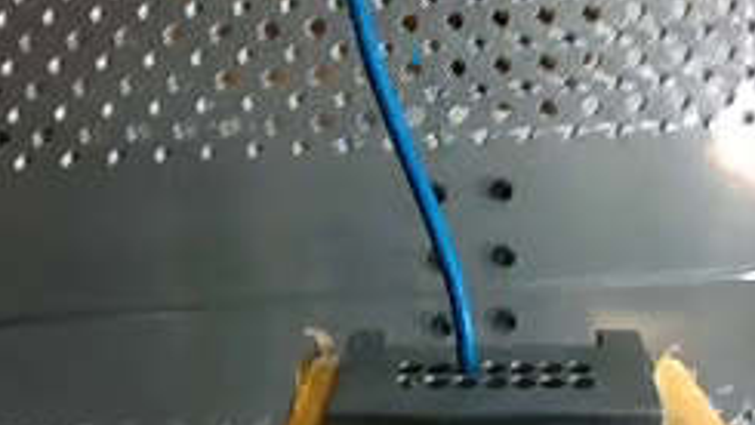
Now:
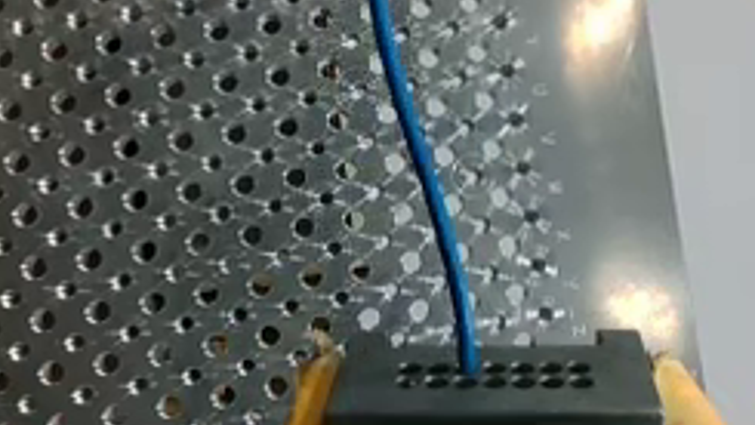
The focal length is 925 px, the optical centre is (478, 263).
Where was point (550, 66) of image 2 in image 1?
out of view
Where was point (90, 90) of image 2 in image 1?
out of view
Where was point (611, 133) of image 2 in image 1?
out of view
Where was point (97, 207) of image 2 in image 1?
out of view
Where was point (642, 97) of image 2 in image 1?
out of view
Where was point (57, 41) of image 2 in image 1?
out of view
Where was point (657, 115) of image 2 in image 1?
out of view
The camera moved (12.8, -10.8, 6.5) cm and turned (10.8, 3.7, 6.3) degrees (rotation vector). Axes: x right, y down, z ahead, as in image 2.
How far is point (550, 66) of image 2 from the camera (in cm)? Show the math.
In image 1: out of view, so can't triangulate
Depth by eye ≈ 37.7 cm
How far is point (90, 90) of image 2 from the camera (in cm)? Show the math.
In image 1: out of view, so can't triangulate
Depth by eye ≈ 35.3 cm
